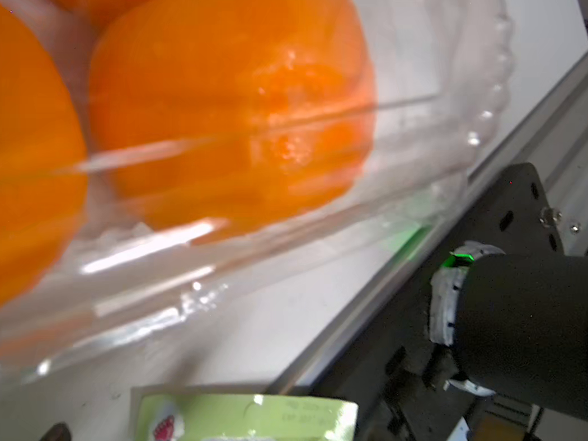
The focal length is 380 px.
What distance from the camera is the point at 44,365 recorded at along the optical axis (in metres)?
0.104

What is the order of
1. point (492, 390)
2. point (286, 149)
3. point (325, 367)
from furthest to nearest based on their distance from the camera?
point (492, 390) > point (325, 367) > point (286, 149)

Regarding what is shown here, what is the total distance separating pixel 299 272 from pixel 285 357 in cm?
3.4

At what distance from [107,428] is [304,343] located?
0.278 ft

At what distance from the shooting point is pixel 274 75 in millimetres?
86

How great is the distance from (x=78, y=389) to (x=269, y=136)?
0.319 feet

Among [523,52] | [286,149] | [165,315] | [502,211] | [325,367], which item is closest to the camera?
[286,149]

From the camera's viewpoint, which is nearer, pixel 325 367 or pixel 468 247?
pixel 325 367

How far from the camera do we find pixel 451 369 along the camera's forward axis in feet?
0.674

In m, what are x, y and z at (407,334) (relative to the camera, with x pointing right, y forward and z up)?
(0.050, 0.192, -0.051)

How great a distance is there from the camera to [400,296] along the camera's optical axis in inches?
7.66

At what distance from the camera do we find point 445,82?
232mm

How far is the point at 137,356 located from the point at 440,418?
15.7 centimetres

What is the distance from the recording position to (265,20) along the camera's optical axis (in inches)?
3.35

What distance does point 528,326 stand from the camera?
0.175 metres

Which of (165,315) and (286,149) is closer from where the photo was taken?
(286,149)

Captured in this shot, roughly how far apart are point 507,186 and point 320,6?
7.52 inches

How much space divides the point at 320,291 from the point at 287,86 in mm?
104

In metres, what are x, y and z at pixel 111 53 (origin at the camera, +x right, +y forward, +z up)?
(-0.045, 0.086, 0.039)

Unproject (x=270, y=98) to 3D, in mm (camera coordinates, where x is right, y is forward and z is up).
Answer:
(-6, 87, 26)

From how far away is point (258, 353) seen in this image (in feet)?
0.501

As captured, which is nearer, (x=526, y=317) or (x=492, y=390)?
(x=526, y=317)

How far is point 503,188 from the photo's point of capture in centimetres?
24.5
